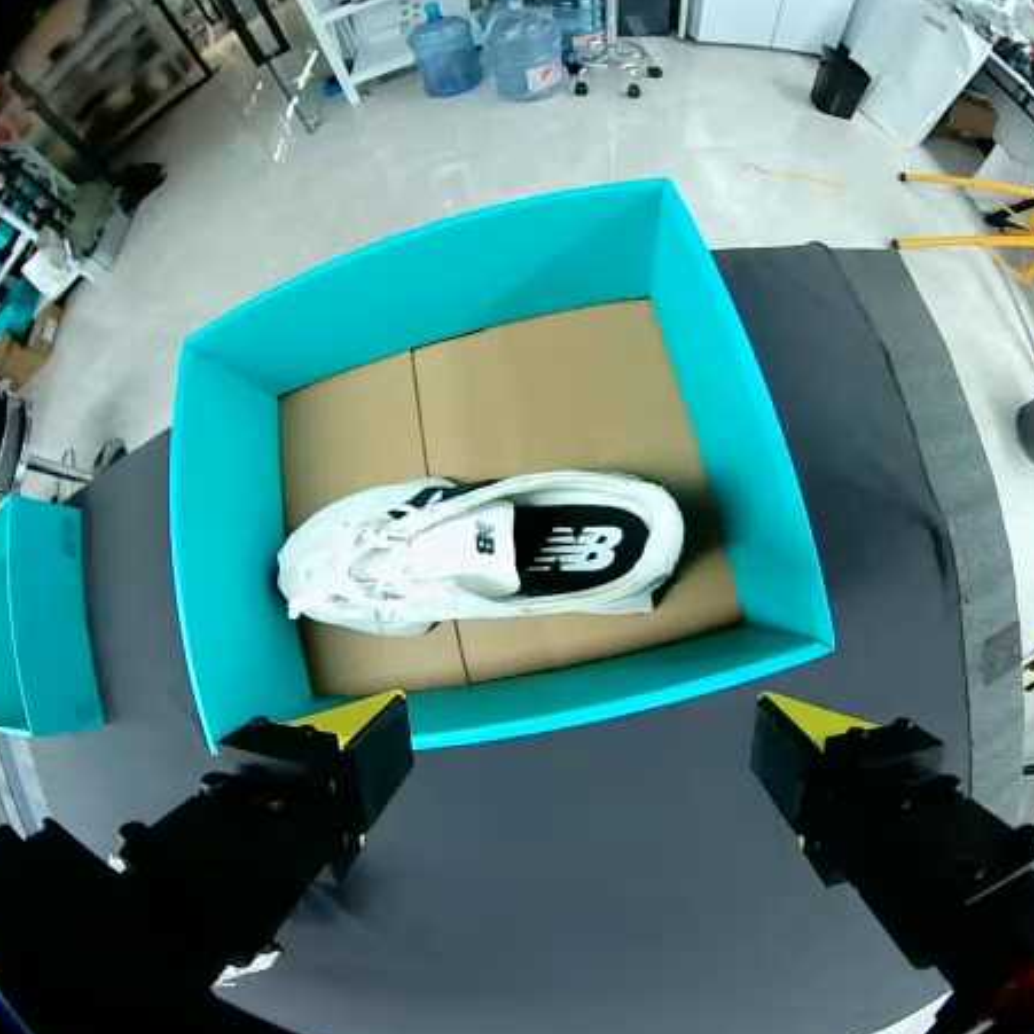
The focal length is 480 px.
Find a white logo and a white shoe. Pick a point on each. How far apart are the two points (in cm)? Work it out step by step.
White logo: at (585, 551), depth ≈ 30.6 cm
White shoe: at (397, 558), depth ≈ 27.1 cm
Gap in the image plane ≈ 11.2 cm
Depth gap = 30.6 - 27.1 = 3.5 cm
Straight-line distance = sqrt(gap in the image plane^2 + depth gap^2) = sqrt(11.2^2 + 3.5^2) = 11.7 cm
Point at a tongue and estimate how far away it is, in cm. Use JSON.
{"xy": [468, 551], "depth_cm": 26.3}
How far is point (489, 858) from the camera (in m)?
0.329
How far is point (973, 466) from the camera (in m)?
0.358
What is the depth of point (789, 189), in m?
1.289
